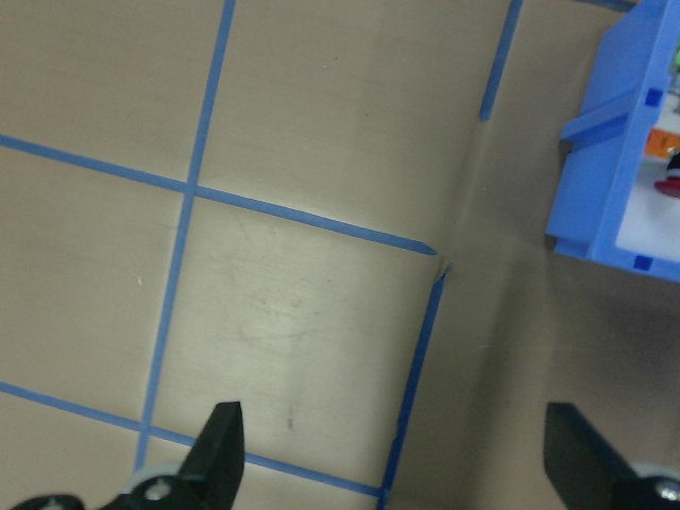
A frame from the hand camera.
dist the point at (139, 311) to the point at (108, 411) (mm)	109
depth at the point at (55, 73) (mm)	463
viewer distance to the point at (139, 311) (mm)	478
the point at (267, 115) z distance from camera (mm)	448
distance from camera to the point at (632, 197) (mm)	416
